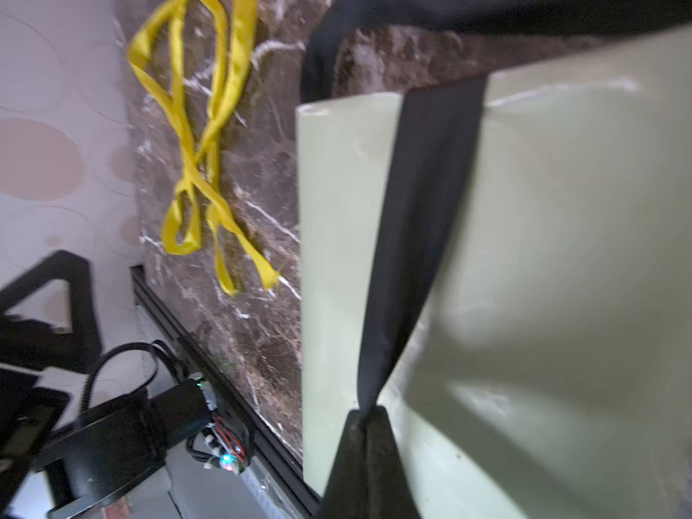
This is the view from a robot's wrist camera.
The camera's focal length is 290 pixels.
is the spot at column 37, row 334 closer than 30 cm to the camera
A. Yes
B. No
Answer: A
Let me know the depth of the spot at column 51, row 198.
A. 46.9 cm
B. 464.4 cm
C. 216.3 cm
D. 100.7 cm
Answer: A
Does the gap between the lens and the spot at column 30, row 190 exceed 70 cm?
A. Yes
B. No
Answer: B
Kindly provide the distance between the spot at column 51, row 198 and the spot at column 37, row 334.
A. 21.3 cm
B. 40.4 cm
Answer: B
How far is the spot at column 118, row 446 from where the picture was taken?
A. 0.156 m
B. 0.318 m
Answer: B
